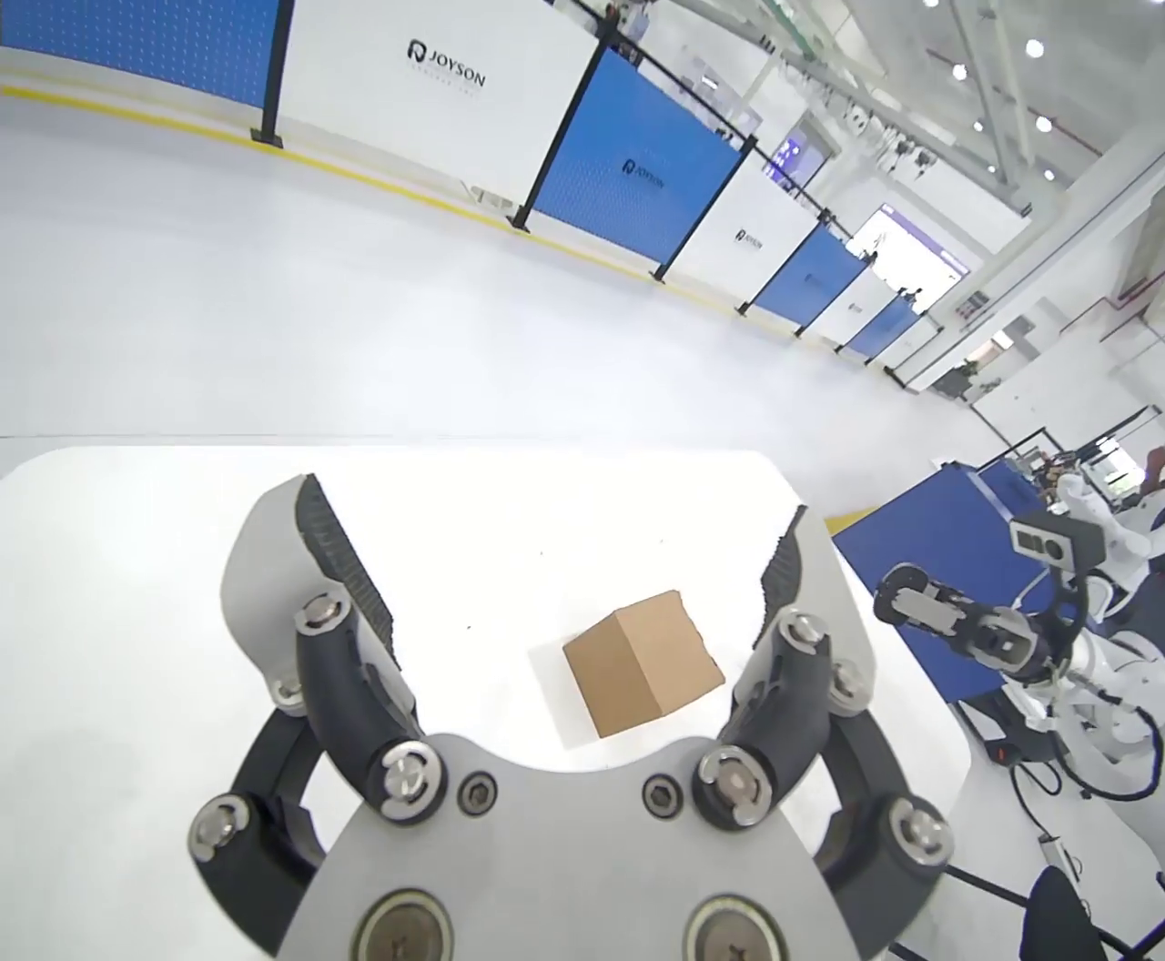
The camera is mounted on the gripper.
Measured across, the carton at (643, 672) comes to 10.9 centimetres.
